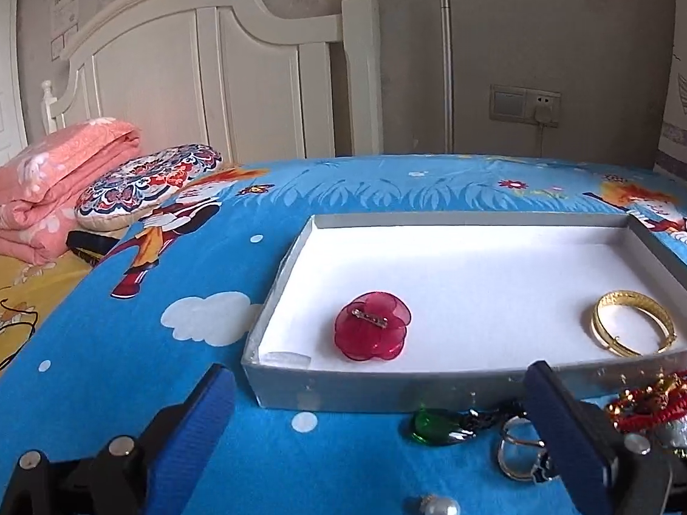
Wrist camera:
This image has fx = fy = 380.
In a horizontally flipped print of this photo, which half, left or right, should you tell a friend to check for the part of the shallow grey box located at [472, 220]?
Left.
If this picture were rotated 90 degrees counterclockwise, which of the green pendant or the pearl would be further left?
The green pendant.
